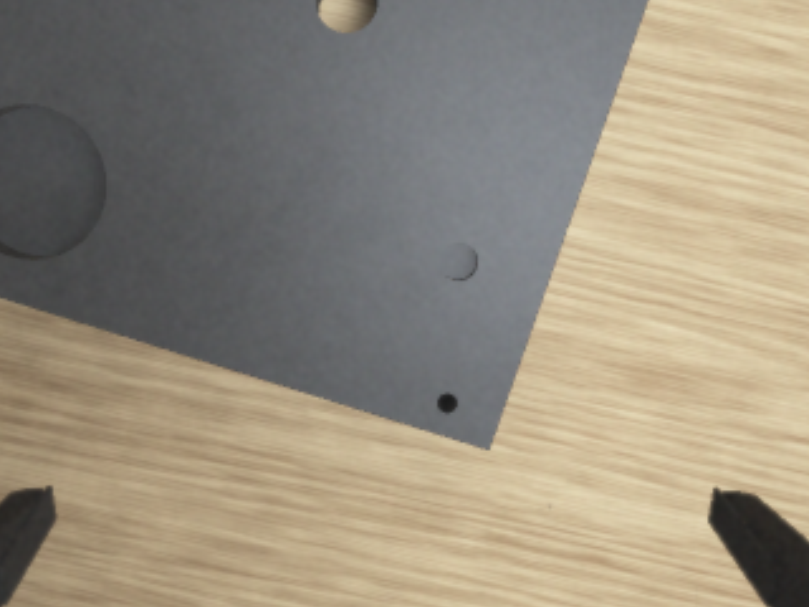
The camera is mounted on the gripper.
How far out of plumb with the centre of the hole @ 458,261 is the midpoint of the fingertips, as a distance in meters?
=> 0.033 m
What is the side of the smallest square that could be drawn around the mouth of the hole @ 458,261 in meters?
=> 0.012 m
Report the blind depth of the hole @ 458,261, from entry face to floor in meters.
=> 0.003 m
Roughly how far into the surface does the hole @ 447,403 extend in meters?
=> 0.013 m
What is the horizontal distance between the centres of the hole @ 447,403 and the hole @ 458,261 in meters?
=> 0.047 m
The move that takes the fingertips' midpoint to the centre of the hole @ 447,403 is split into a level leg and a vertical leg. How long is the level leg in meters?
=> 0.039 m
